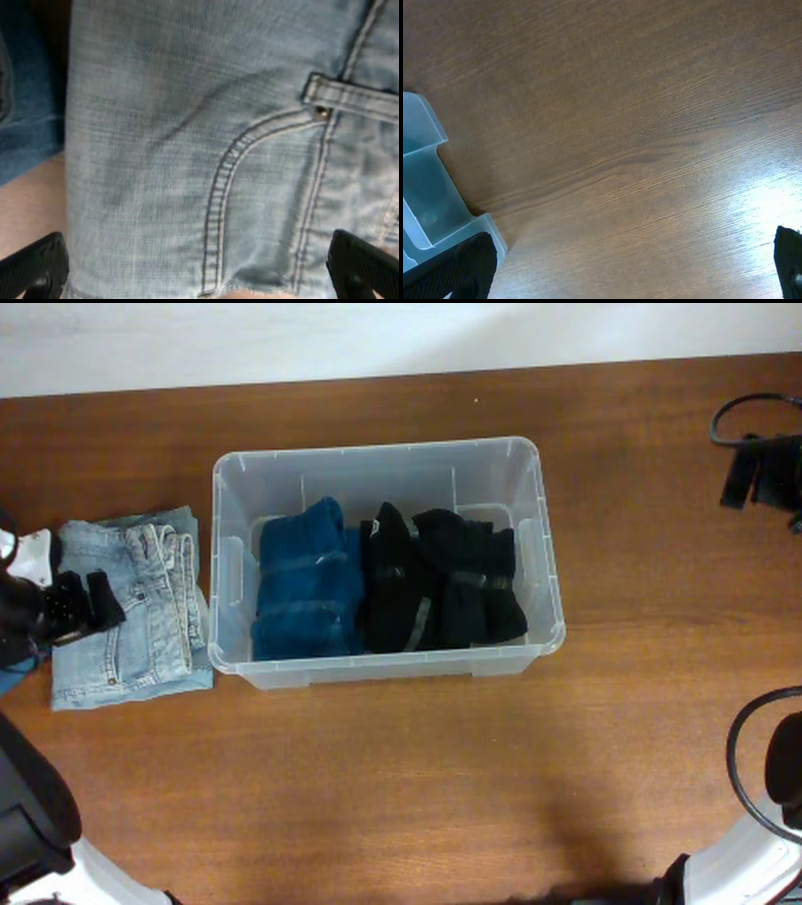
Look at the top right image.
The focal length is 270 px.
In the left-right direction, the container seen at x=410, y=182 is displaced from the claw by 0.22 m left.
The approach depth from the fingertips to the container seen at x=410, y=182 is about 0.16 m.
